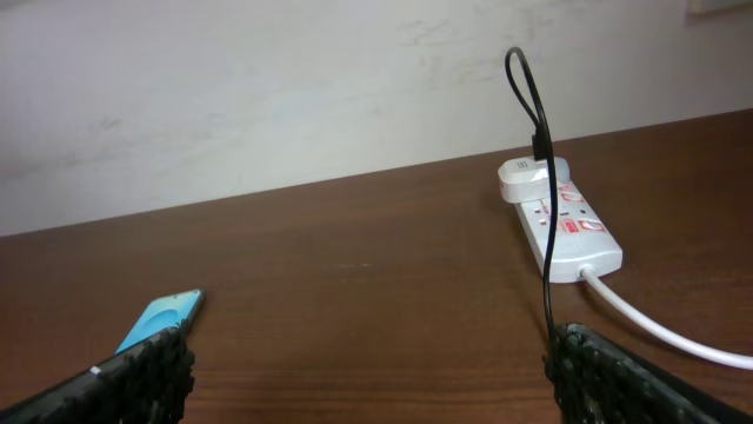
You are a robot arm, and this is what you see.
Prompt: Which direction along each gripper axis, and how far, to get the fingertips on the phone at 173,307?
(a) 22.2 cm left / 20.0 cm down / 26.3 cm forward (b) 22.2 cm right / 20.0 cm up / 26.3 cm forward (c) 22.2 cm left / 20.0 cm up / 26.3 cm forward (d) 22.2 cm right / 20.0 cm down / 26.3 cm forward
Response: (a)

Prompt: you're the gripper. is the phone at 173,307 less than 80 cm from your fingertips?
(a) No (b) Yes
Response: (b)

